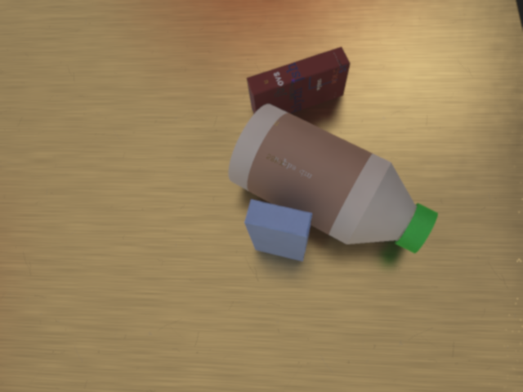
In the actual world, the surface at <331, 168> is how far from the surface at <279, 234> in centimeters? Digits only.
5.2
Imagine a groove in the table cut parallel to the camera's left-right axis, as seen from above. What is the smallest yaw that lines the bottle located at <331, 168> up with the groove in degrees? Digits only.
31
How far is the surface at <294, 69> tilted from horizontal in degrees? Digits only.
0
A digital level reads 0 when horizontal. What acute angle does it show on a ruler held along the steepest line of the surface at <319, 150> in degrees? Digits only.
9
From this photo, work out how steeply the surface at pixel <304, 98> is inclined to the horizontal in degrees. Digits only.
90
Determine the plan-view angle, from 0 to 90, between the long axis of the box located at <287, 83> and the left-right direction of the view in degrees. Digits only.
19
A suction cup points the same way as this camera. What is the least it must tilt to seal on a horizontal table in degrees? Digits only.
20
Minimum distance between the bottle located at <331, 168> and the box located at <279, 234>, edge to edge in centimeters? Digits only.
0.6
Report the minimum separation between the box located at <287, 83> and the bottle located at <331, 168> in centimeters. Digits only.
1.1
